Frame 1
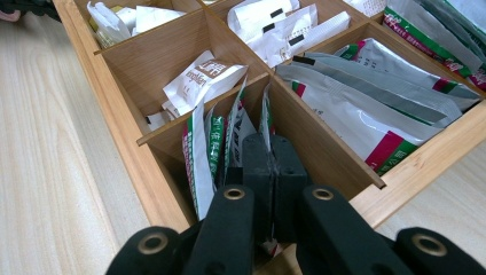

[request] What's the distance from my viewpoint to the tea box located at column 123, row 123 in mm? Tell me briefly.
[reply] The camera is 114 mm from the tea box located at column 123, row 123.
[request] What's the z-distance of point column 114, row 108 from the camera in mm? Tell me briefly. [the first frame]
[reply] Somewhere near 119 mm.
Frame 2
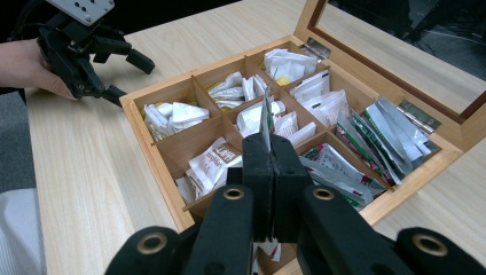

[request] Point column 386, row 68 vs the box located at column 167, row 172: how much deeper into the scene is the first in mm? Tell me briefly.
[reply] by 57 mm
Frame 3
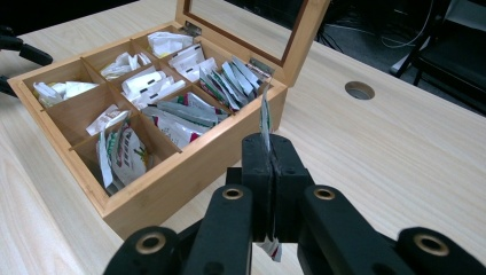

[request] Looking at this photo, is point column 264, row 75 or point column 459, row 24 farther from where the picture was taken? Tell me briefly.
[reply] Point column 459, row 24, it's more distant.
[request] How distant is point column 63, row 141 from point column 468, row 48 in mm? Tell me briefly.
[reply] 1292 mm
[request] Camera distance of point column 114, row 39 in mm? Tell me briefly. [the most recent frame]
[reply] I'd estimate 487 mm.
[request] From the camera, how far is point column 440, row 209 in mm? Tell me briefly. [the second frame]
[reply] I'd estimate 253 mm.
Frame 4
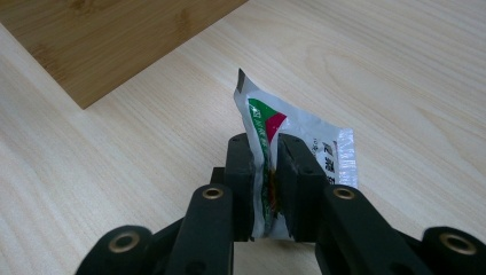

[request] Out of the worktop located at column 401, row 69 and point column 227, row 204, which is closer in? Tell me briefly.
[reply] Pretty sure it's point column 227, row 204.
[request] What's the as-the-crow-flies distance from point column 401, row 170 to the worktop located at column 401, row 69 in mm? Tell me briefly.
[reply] ~80 mm
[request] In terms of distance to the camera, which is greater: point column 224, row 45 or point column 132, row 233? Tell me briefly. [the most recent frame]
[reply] The more distant is point column 224, row 45.
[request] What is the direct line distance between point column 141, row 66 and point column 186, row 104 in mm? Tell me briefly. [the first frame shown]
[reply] 41 mm or so.
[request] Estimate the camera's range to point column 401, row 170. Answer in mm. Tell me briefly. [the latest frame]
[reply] The camera is 137 mm from point column 401, row 170.
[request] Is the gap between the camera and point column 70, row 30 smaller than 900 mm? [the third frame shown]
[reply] yes
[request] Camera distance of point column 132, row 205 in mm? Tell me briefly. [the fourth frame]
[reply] Depth: 123 mm.
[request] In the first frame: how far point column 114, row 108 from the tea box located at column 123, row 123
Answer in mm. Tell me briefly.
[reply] About 11 mm.
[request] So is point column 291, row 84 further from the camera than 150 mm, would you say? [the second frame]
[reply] yes
